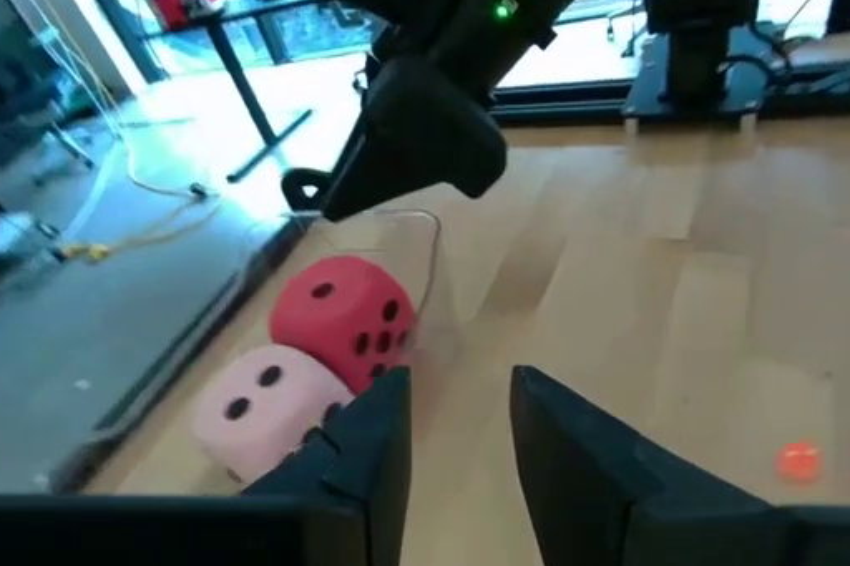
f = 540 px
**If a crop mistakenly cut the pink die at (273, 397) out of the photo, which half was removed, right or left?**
left

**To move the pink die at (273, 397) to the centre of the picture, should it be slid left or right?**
right

